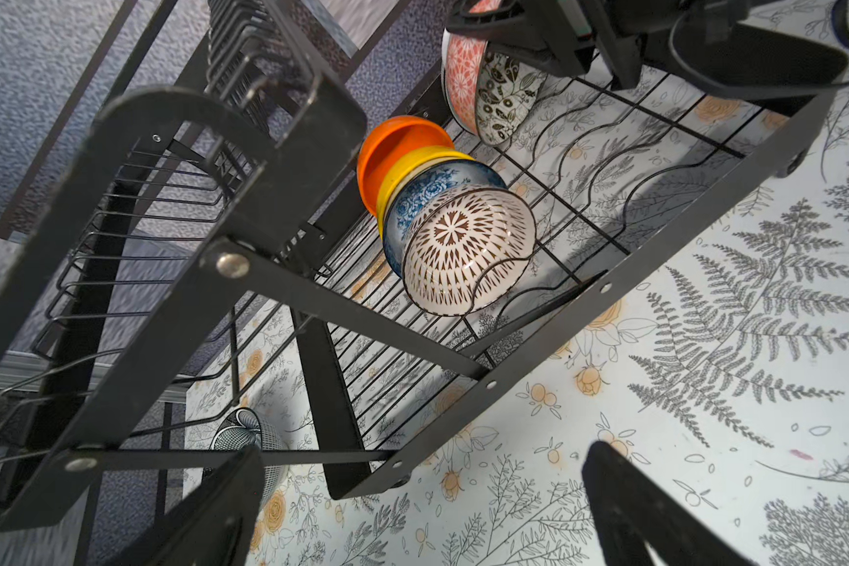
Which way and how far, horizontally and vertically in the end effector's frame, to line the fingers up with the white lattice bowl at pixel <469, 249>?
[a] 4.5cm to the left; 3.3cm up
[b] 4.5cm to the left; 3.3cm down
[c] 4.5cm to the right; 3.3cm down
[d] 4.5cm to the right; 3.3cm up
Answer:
c
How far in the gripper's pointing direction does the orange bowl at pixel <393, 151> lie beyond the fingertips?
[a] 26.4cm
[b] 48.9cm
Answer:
a
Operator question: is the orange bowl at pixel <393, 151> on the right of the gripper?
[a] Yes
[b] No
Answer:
b
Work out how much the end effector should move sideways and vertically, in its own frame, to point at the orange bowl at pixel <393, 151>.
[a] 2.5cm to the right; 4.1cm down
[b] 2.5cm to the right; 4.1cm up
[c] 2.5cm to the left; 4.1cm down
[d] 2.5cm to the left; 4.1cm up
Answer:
d
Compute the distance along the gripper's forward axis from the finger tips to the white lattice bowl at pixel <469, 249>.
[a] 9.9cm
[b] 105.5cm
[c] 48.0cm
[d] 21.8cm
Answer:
d
